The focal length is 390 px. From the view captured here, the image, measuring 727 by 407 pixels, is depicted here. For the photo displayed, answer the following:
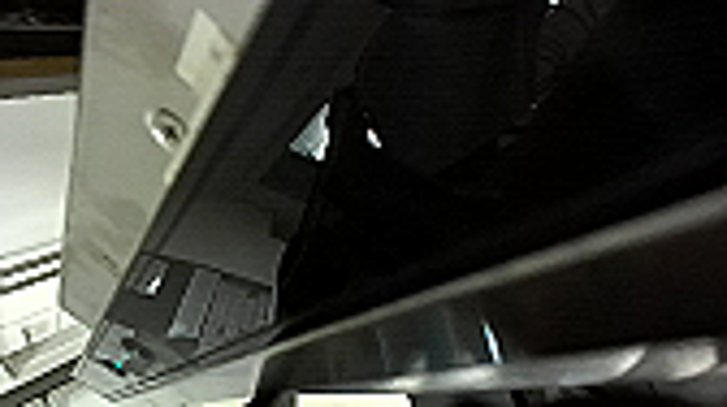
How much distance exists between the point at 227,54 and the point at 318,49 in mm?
58

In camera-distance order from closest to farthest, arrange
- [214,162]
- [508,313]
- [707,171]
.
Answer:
[707,171]
[508,313]
[214,162]

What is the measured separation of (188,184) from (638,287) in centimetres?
26.4

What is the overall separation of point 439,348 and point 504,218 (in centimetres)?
7.1

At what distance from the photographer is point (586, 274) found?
127mm

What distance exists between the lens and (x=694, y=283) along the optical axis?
109mm

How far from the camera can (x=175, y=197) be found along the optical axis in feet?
0.988

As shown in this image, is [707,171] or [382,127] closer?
[707,171]

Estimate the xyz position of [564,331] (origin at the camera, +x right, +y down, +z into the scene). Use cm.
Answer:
(7.1, 4.5, 13.7)

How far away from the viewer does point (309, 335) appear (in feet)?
0.829

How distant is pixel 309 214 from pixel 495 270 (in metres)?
0.116

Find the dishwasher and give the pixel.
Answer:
(140,188)

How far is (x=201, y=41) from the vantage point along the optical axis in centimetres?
21.9

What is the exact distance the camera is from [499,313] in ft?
0.502

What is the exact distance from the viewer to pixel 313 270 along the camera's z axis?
24.4 centimetres

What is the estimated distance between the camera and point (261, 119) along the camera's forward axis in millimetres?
206

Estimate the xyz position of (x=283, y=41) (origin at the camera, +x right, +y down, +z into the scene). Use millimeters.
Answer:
(-34, -70, 169)

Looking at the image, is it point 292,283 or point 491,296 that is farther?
point 292,283
